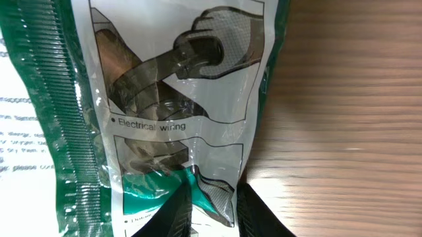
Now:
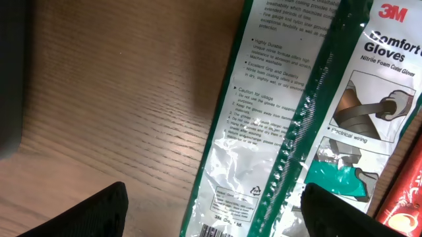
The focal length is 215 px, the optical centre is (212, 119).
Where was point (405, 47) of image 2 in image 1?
out of view
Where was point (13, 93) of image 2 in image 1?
out of view
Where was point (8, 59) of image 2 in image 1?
out of view
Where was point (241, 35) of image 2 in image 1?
[72, 36]
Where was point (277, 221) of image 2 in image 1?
out of view
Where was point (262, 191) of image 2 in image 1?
out of view
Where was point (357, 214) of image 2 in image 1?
on the gripper
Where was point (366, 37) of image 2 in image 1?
out of view
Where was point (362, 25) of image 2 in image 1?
out of view
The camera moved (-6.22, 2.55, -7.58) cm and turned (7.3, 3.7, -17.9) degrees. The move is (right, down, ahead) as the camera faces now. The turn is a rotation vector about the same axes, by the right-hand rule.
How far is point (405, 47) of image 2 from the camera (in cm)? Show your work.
In image 1: out of view, so can't triangulate
Depth by eye ~ 13.3 cm
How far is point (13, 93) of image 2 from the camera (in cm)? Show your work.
In image 1: out of view, so can't triangulate
Depth by eye ~ 16.5 cm
